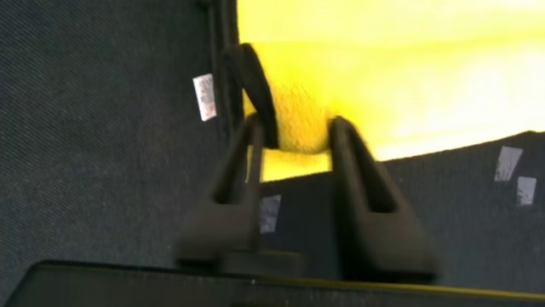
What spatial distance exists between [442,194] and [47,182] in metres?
0.265

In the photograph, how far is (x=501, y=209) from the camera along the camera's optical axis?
0.228m

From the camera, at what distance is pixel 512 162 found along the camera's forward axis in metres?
0.221

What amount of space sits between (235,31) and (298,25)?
0.039 meters

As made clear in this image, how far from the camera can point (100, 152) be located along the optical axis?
6.09 inches

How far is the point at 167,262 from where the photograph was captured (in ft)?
0.570

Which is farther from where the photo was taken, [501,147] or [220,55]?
[501,147]

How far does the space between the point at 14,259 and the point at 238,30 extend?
179 millimetres

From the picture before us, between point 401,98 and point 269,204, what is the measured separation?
0.102 m

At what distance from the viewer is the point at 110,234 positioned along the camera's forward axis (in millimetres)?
164

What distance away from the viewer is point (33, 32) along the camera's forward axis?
0.456 feet

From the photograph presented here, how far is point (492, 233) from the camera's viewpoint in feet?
0.755

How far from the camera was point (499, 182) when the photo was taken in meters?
0.222

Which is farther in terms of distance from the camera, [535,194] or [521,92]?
[535,194]

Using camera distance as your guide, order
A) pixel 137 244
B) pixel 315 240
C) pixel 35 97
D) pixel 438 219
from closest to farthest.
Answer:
pixel 35 97 < pixel 137 244 < pixel 315 240 < pixel 438 219

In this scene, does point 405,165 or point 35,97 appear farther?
point 405,165

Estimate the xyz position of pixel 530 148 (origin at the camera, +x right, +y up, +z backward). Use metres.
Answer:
(0.216, 0.003, -0.224)

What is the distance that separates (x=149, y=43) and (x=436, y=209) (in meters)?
0.231

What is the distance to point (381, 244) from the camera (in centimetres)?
7.6

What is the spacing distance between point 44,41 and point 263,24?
11.4 cm

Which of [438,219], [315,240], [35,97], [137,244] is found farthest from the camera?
[438,219]

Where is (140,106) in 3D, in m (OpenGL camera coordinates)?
(-0.072, 0.026, -0.155)

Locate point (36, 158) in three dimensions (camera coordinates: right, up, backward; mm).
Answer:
(-125, -3, -148)
